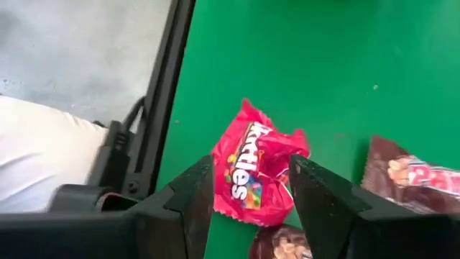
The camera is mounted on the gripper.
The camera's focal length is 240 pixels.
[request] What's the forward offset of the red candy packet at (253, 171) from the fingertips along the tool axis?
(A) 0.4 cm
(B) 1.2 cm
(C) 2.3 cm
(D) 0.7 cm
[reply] C
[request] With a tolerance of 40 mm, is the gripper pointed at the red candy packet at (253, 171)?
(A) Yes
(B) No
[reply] A
